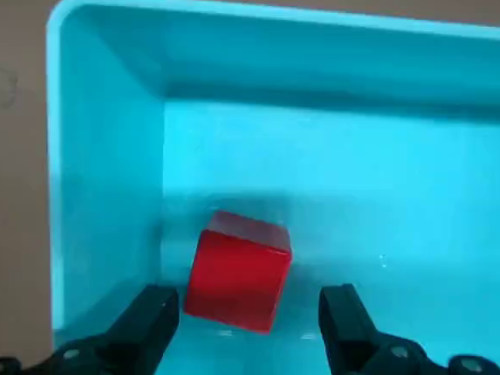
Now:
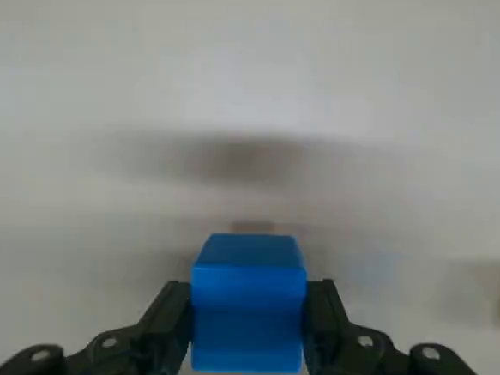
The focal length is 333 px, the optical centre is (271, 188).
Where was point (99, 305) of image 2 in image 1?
out of view
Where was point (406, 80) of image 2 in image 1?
out of view
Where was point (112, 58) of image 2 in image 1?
out of view
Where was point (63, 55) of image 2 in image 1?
out of view
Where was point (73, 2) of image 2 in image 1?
out of view
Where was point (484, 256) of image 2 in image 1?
out of view
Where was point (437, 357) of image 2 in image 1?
on the gripper
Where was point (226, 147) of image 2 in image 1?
out of view
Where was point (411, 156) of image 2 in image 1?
out of view
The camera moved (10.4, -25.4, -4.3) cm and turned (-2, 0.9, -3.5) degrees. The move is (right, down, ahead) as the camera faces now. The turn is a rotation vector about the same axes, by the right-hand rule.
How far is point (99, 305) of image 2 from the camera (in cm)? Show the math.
Match in image 1: out of view, so can't triangulate
Depth by eye ≈ 23.5 cm
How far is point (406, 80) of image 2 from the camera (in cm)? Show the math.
Match in image 1: out of view, so can't triangulate
Depth by eye ≈ 21.9 cm
